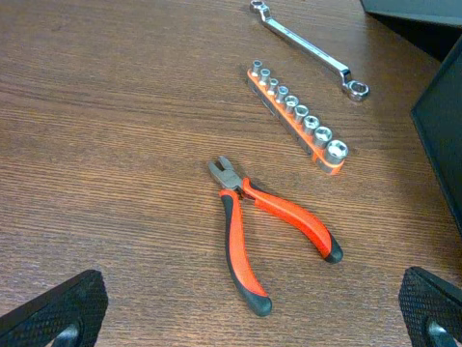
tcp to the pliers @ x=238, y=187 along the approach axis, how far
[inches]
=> About 4.7 in.
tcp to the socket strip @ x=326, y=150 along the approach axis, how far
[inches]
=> About 5.7 in.
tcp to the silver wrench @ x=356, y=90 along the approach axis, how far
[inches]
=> About 8.8 in.
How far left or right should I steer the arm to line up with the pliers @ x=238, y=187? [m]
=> Left 0.011 m.
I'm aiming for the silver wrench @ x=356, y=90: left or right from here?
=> Right.
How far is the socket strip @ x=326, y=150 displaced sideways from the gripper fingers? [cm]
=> Right 5.3 cm.
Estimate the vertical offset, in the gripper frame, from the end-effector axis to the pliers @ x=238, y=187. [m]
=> Down 0.031 m.
